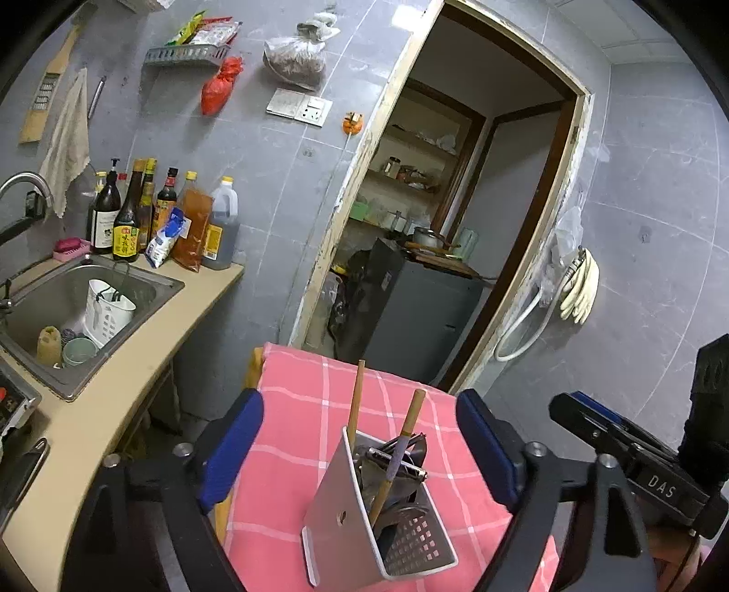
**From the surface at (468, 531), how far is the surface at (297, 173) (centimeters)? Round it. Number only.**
87

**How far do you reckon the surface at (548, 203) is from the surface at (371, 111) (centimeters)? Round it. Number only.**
73

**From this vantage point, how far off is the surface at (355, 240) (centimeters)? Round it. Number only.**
210

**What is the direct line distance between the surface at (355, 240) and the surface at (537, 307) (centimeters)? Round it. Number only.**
150

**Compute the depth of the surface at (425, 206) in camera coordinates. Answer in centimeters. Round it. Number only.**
205

